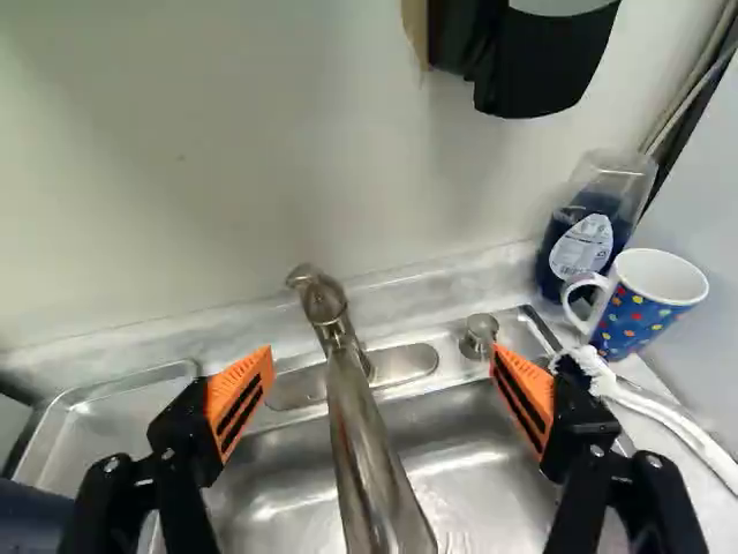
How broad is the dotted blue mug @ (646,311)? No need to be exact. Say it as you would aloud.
Four inches.
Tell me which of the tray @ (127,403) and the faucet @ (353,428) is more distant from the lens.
The tray.
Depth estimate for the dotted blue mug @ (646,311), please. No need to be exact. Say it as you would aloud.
Twelve inches.
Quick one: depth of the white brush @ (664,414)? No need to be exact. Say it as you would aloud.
Twelve inches.
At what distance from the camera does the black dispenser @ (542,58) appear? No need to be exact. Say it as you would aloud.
Seven inches.
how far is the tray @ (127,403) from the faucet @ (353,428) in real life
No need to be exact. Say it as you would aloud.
Eighteen inches.
